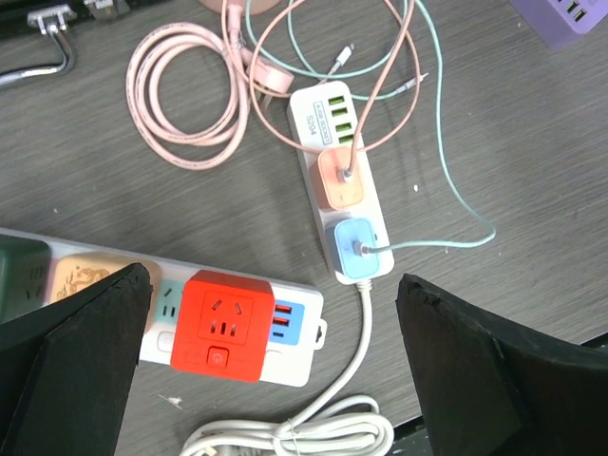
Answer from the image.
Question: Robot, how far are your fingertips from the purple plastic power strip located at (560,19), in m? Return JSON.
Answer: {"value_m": 0.355}

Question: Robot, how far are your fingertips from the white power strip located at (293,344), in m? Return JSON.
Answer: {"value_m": 0.190}

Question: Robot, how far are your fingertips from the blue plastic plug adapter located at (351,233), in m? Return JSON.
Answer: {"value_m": 0.144}

